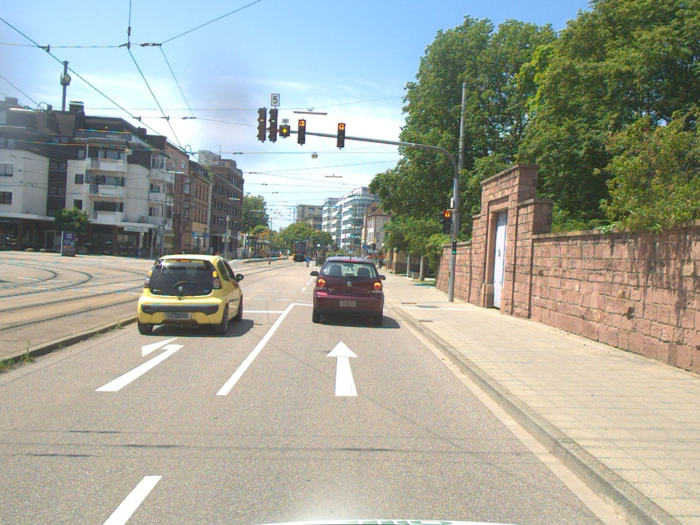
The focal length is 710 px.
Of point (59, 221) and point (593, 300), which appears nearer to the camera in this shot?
point (593, 300)

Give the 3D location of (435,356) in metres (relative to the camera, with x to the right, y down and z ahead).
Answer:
(1.34, 1.40, 11.02)

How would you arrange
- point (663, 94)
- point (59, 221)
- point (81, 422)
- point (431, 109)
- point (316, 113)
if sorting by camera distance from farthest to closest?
1. point (59, 221)
2. point (431, 109)
3. point (316, 113)
4. point (663, 94)
5. point (81, 422)

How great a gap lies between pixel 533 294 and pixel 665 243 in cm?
695

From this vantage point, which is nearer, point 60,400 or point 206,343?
point 60,400

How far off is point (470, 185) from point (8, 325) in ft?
74.7

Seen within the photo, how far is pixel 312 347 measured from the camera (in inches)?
465

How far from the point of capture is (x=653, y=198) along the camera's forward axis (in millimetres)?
10555

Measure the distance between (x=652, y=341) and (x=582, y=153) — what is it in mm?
13900

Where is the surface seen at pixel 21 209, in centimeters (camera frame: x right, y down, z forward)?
(-3454, -528, 7469)

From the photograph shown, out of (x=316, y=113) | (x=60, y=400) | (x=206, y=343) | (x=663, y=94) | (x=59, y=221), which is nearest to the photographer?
(x=60, y=400)

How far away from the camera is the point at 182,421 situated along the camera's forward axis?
6.60 meters

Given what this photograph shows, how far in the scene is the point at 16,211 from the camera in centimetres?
7469

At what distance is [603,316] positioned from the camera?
41.5ft

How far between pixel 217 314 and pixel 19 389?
5.24 meters

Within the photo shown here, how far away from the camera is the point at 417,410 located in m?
7.12

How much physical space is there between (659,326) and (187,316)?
803 cm

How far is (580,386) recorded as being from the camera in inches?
313

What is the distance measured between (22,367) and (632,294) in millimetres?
9206

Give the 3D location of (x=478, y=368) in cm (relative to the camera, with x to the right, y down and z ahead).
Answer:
(170, 133, 933)

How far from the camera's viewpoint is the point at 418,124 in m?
38.4

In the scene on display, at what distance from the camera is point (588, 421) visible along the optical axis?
634 cm

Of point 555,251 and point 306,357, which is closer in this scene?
point 306,357
